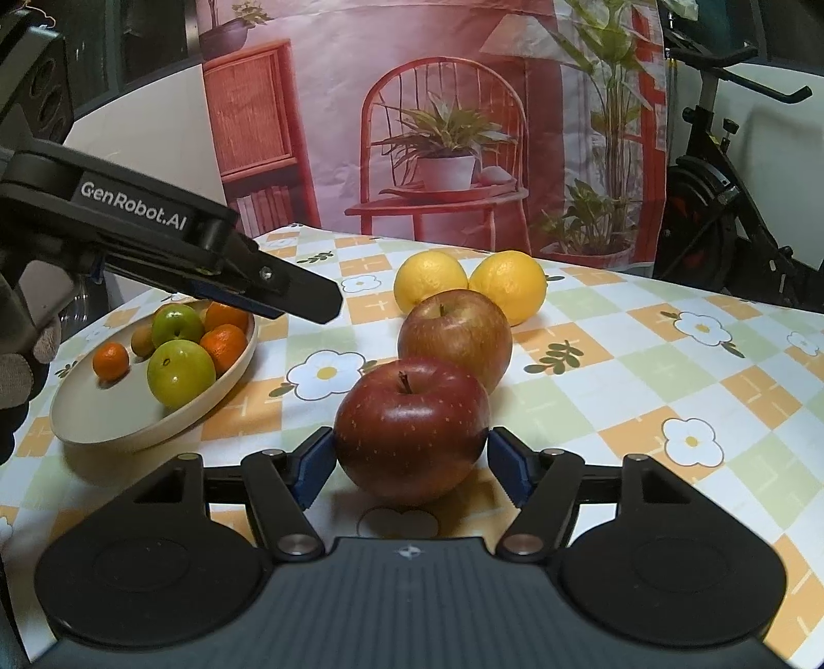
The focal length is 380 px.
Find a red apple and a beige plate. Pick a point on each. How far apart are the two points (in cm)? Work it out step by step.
Red apple: at (413, 423), depth ~ 11.5 cm
Beige plate: at (121, 417), depth ~ 22.3 cm
Offset across the image ~ 21.9 cm
Depth offset = 22.3 - 11.5 = 10.8 cm
Straight-line distance = sqrt(offset across the image**2 + depth offset**2) = sqrt(21.9**2 + 10.8**2) = 24.4 cm
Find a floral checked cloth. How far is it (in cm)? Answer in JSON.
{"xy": [702, 382], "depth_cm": 20.1}
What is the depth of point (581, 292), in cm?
32.9
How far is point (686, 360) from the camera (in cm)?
22.3
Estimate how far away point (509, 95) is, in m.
0.771
